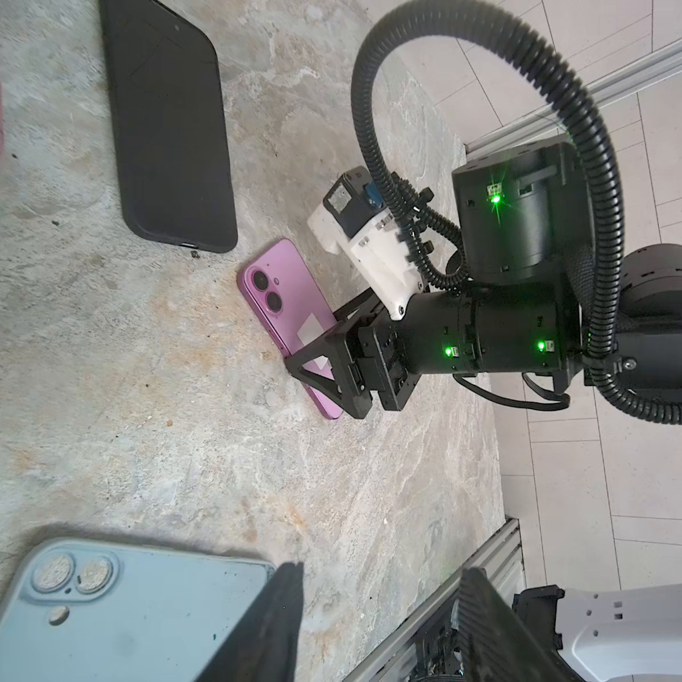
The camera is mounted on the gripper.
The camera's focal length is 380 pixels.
**Question:** Which side of the jaws is the light blue phone case at (107, 612) on in the picture, left or right? Answer in JSON.
**Answer:** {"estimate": "left"}

**Question:** Are the fingers to the right of the purple phone at (277, 285)? Answer in JSON.
**Answer:** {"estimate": true}

**Question:** Picture-wise, does getting the light blue phone case at (107, 612) to the black phone at (159, 53) require moving it down or up? Answer in JSON.
**Answer:** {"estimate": "up"}

**Question:** How should the gripper move laterally to back off from the black phone at (159, 53): to the right or to the left? Answer in JSON.
**Answer:** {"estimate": "right"}

